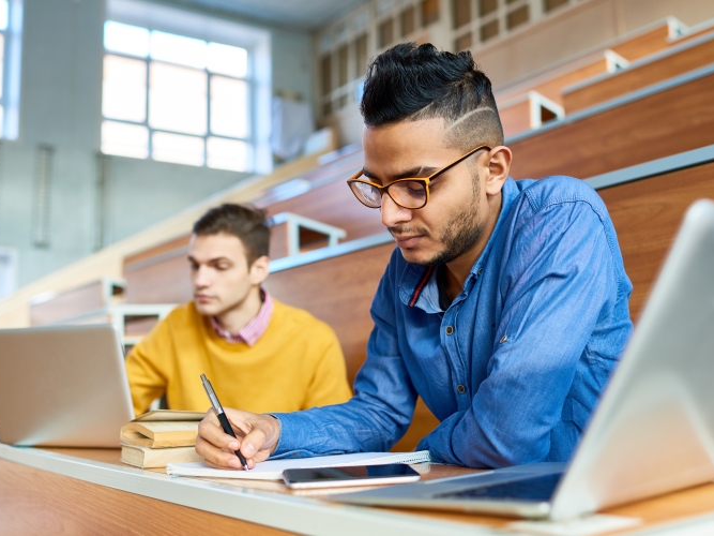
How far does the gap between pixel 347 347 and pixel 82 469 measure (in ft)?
2.93

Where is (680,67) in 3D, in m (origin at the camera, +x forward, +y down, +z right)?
(2.13, -0.59, 0.96)

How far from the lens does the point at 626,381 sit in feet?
1.29

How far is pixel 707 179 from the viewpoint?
1061 millimetres

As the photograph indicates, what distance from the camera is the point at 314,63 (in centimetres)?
763

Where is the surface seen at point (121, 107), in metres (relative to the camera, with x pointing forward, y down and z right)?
(6.44, -1.40, -2.06)

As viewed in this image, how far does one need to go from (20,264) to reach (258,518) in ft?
18.7

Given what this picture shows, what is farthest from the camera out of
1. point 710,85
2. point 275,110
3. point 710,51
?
point 275,110

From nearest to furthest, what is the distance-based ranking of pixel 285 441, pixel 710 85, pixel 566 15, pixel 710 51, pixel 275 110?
pixel 285 441
pixel 710 85
pixel 710 51
pixel 566 15
pixel 275 110

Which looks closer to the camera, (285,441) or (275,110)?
(285,441)

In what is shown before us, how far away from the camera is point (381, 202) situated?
90cm

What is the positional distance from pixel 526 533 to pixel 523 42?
17.1 ft

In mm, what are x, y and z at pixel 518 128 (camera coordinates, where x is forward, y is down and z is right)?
(2679, -516, 597)

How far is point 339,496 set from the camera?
0.54 meters

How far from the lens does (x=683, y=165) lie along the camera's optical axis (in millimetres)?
1088

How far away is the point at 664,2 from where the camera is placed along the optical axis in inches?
176

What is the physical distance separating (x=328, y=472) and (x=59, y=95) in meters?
6.10

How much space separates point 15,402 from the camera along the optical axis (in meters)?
1.11

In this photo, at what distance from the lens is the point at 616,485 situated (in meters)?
0.44

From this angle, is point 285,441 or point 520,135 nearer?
point 285,441

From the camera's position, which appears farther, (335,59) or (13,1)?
(335,59)

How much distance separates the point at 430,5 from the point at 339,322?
5.36 metres

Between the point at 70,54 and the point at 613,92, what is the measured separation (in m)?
5.13
